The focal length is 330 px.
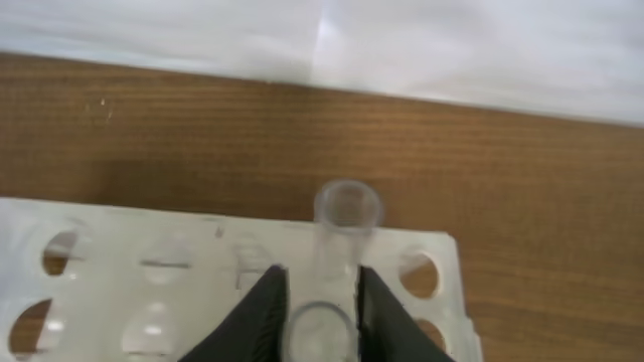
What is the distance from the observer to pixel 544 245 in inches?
9.15

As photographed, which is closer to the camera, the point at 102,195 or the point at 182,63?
the point at 102,195

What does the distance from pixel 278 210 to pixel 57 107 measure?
172 mm

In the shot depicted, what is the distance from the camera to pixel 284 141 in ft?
0.785

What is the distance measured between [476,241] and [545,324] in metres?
0.064

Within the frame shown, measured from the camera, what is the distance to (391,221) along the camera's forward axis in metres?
0.225

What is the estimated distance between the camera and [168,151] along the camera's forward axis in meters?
0.224

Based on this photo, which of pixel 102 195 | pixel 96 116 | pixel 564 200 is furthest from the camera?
pixel 564 200

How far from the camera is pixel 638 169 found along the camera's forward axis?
27.5 centimetres

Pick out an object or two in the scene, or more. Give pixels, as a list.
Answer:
- white rack [151,272]
- clear test tube [345,236]

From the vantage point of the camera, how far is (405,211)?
229mm

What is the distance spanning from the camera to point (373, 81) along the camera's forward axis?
0.850ft

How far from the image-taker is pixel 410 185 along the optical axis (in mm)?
239

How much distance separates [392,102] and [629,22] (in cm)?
15.5

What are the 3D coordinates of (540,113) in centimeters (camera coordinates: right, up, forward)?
(19.2, 6.2, 28.5)

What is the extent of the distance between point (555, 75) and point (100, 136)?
33.6 cm

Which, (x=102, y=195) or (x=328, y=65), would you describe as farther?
(x=328, y=65)

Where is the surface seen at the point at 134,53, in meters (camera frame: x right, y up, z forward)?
(-0.137, 0.096, 0.240)
